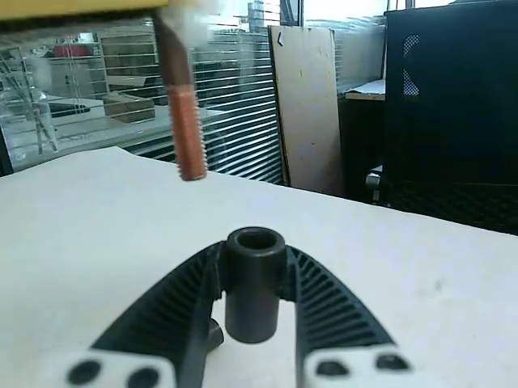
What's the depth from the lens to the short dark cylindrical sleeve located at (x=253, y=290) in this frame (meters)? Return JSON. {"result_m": 0.119}
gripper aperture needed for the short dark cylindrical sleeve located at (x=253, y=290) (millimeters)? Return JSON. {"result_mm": 17}
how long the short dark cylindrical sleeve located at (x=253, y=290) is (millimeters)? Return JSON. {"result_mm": 41}
